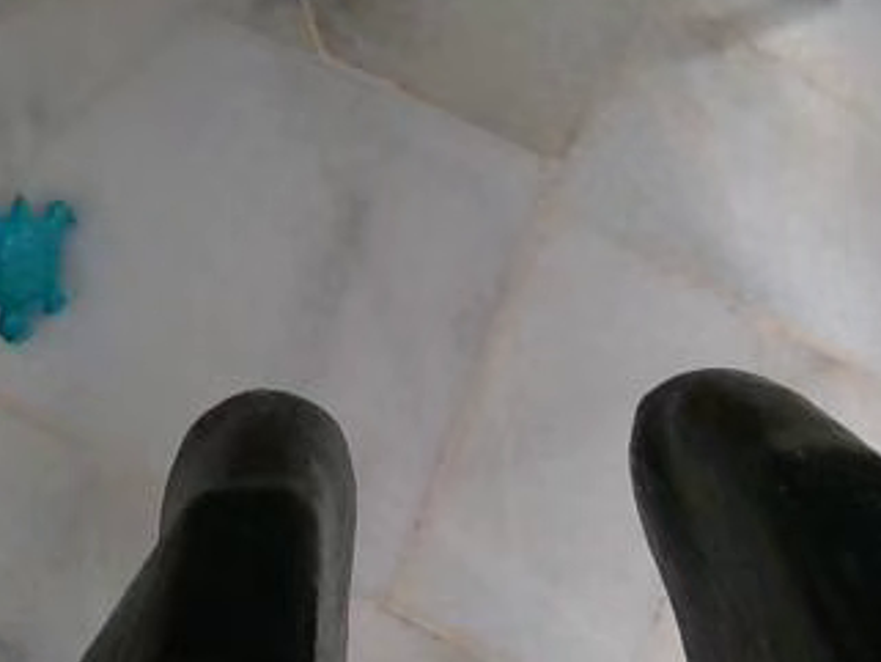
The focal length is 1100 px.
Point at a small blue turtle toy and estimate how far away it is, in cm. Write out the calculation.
Pixel: (15, 262)
Endpoints: (15, 342), (19, 199)
Apparent size = √((19 - 15)² + (342 - 199)²) = 143 px
Actual size ≈ 8.7 cm
Distance = focal length × actual size / apparent size = 1100 × 8.7 / 143 = 66.9 cm
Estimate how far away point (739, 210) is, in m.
0.652
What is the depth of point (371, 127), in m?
0.672
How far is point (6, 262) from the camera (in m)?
0.657
